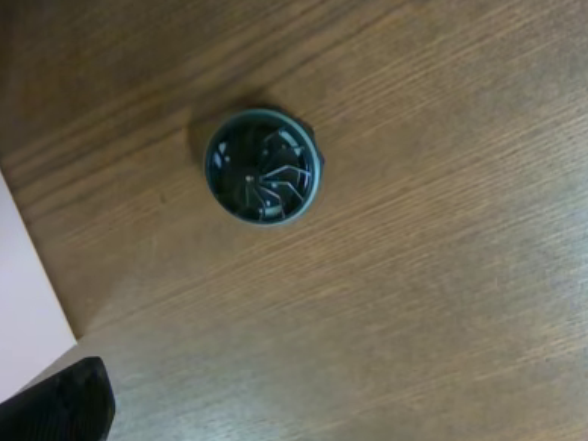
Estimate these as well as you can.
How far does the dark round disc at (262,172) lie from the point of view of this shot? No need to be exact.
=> Its depth is about 9 in.
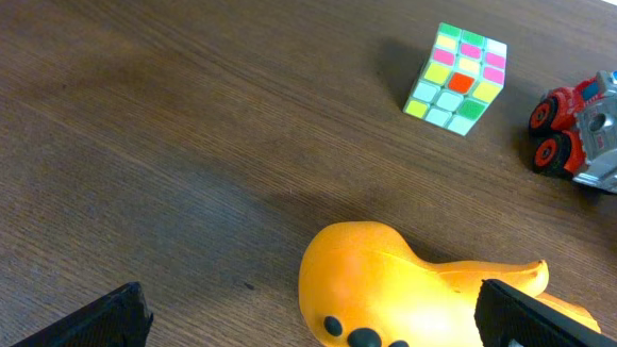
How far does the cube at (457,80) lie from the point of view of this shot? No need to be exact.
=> Its depth is about 10 in.
